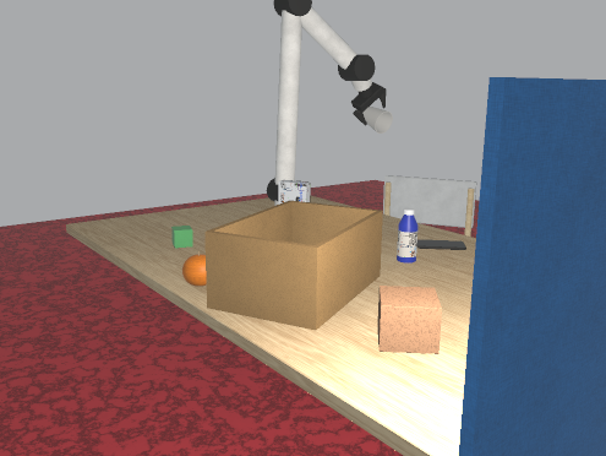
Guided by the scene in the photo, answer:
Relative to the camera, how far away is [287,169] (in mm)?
1861

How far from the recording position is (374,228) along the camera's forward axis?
1429 mm

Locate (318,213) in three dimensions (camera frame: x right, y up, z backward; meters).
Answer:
(0.041, 0.036, -1.542)

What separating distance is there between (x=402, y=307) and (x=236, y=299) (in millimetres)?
368

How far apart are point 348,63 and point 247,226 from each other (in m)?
0.73

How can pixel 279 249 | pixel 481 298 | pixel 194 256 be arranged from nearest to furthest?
1. pixel 481 298
2. pixel 279 249
3. pixel 194 256

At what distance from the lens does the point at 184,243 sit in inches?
68.96

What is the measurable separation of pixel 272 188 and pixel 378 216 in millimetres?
533

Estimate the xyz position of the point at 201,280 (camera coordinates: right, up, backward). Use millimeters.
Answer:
(-236, -121, -1399)

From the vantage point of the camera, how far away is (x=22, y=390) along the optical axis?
2.54 meters

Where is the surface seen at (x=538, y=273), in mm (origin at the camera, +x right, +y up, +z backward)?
(292, -57, -733)

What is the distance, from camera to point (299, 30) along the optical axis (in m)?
1.78

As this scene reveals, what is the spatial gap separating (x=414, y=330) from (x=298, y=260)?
10.26 inches

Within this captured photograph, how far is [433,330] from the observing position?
42.28 inches

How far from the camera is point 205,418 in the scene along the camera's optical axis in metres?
2.33

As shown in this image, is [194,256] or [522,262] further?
[194,256]

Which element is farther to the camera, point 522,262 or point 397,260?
point 397,260

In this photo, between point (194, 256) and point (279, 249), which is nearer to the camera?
point (279, 249)

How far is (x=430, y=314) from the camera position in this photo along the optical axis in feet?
3.50

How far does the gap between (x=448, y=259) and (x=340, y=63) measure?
688 mm

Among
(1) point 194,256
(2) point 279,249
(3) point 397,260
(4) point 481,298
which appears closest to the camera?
(4) point 481,298

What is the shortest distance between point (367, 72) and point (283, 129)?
0.32 m

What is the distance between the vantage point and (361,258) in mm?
1376
